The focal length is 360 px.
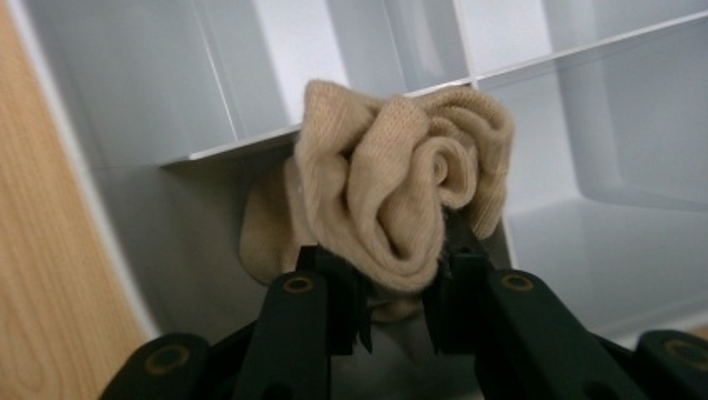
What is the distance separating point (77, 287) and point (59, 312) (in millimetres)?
13

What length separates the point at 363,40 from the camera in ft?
0.446

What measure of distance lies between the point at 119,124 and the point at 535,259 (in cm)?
17.4

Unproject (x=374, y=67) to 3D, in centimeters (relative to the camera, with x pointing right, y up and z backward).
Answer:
(0.8, 5.0, -13.8)

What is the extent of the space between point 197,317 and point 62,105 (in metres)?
0.095

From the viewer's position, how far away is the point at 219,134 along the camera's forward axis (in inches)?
5.43

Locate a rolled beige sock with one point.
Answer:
(401, 195)

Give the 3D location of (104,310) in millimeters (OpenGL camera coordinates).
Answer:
(-100, -45, -145)

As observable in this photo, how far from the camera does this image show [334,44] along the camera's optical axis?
13.5 centimetres

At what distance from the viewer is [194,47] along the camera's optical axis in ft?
0.436

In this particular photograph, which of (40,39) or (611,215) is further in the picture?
(611,215)

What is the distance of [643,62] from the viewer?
0.125 meters

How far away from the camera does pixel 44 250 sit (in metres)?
0.139

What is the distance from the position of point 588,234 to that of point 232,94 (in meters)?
0.155

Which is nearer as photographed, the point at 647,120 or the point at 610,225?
the point at 647,120

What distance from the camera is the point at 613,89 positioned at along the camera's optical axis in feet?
0.455

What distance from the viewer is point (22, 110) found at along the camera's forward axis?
0.433 ft
